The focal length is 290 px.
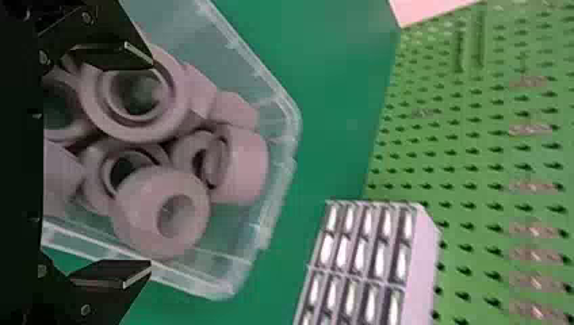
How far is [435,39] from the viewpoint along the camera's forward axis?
101.2 centimetres

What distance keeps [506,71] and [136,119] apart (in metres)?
0.922

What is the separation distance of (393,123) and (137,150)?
30.79 inches

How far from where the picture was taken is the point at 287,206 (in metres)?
0.618

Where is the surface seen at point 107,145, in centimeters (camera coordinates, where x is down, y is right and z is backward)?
(-2.1, -19.6, -31.4)

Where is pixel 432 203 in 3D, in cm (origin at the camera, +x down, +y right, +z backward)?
(9.5, 35.4, -71.6)

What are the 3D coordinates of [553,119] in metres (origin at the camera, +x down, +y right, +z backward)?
(-0.103, 0.600, -0.655)

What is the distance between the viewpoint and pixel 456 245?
2.084ft

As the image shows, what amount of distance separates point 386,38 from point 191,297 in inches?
40.18

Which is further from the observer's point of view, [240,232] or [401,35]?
[401,35]

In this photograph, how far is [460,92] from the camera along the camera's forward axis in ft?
2.747

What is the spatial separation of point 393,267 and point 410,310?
0.076 metres

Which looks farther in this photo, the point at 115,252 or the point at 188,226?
the point at 188,226

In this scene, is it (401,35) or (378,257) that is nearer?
(378,257)

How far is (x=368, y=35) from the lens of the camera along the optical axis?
0.943 m

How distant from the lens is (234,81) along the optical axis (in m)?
0.407

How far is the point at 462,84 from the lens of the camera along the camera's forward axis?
85.0 centimetres

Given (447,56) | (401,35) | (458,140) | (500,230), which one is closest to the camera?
(500,230)

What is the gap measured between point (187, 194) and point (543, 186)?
2.284 ft

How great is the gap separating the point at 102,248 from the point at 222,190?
5.36 inches

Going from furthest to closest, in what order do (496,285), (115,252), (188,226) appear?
1. (496,285)
2. (188,226)
3. (115,252)

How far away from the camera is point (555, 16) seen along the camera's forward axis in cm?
78.6

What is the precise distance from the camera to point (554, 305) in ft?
1.637
